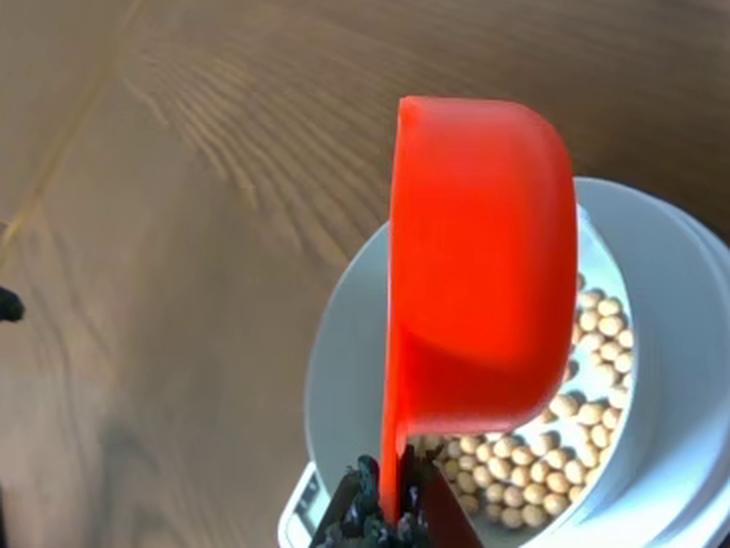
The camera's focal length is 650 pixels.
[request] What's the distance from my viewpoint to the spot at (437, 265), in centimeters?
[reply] 9.2 cm
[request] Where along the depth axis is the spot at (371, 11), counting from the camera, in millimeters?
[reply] 450 mm
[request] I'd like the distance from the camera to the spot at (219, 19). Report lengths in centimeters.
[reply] 63.2 cm
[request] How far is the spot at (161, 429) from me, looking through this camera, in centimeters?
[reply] 45.4 cm
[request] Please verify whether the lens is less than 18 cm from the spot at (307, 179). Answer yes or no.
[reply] no
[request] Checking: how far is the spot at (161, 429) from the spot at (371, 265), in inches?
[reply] 11.2 in
